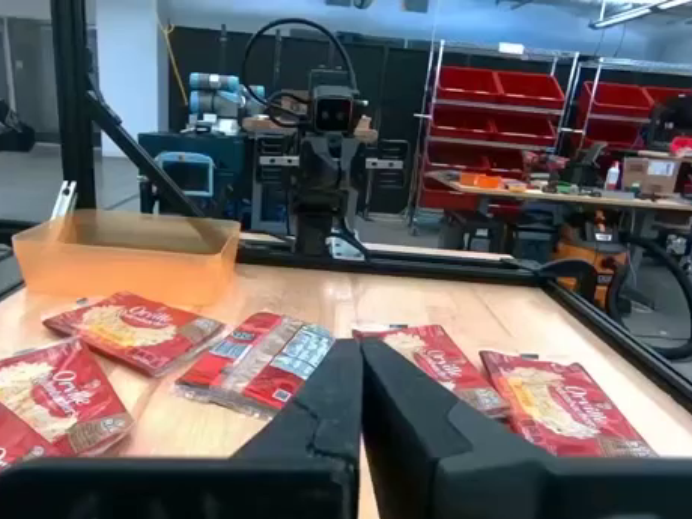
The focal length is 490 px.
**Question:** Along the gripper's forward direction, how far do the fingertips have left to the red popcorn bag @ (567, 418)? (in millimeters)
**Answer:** Roughly 235 millimeters ahead of the tips.

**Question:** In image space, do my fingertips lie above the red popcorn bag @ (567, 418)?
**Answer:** Yes.

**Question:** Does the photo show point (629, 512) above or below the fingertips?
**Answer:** Point (629, 512) appears below the fingertips in the photo.

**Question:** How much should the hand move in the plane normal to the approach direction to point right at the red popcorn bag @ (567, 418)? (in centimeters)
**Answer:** Shift 20.1 centimeters right and 19.5 centimeters down.

